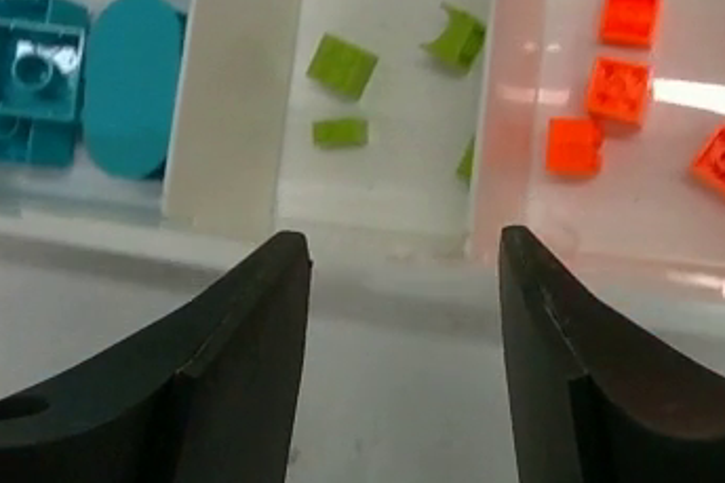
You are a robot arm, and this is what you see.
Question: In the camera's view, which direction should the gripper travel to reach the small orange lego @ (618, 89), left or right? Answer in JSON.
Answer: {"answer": "right"}

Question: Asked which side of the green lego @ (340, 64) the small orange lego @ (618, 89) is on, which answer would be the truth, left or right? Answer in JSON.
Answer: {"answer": "right"}

